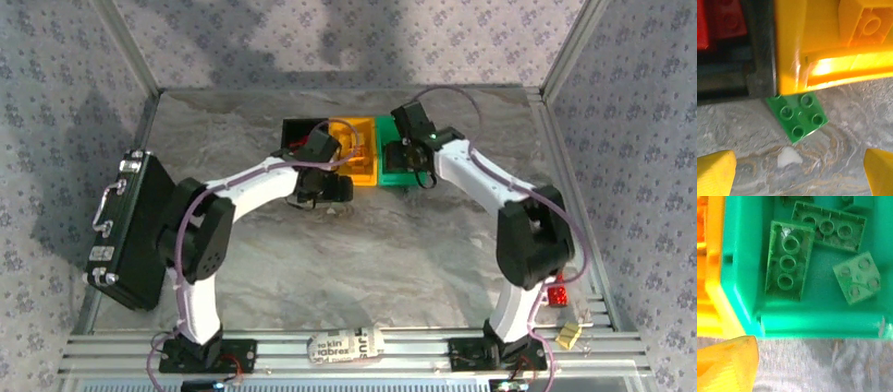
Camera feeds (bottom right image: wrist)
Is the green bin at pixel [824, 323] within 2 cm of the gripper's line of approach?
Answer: no
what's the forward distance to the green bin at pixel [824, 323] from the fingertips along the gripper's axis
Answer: The green bin at pixel [824, 323]: 6.1 cm.
